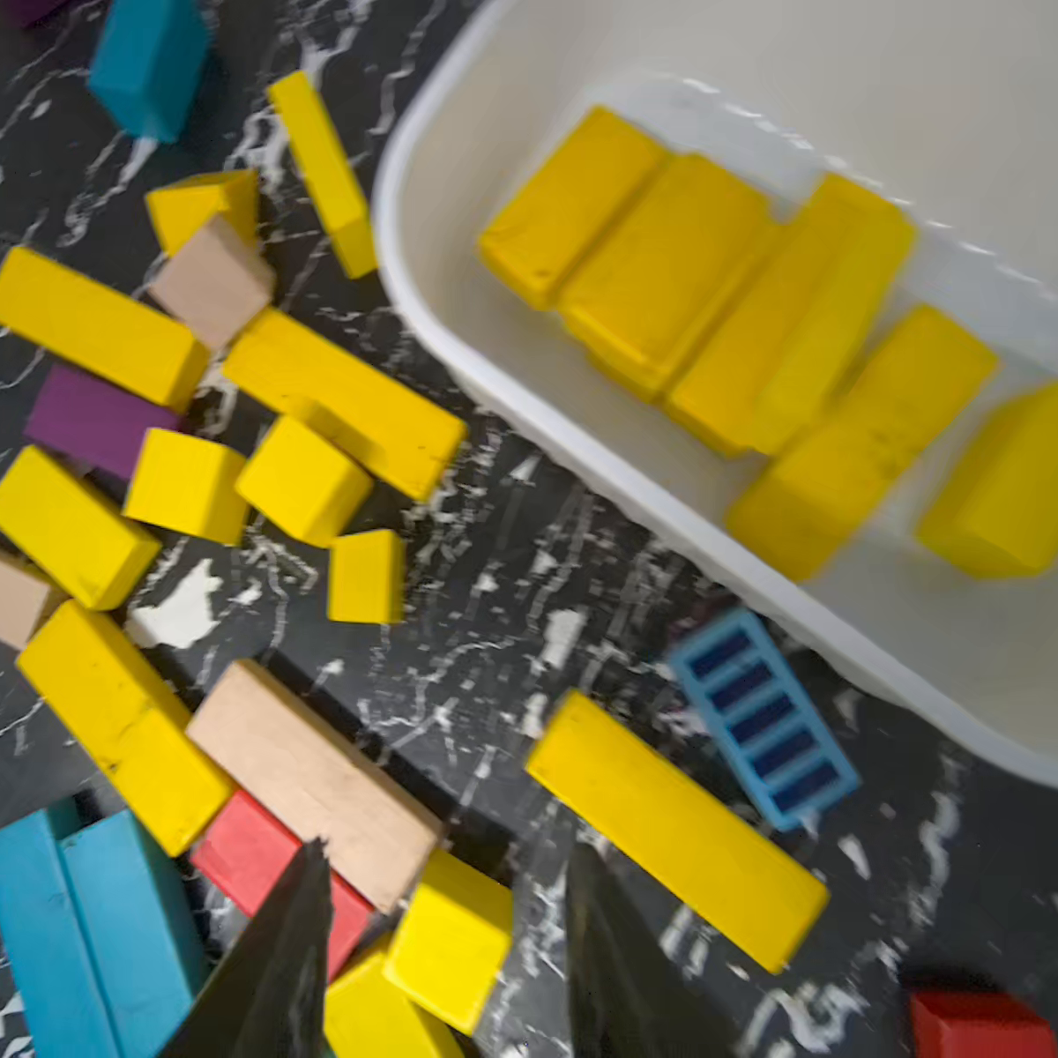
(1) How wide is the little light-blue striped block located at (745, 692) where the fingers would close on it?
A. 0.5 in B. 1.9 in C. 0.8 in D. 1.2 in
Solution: D
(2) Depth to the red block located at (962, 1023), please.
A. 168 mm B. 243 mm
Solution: A
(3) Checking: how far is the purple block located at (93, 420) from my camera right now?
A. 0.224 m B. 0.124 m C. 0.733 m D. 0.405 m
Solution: A
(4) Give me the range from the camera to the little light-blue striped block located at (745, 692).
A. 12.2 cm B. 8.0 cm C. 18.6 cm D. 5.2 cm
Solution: C
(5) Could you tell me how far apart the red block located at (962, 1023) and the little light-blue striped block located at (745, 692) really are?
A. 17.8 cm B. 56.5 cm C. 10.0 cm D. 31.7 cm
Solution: C
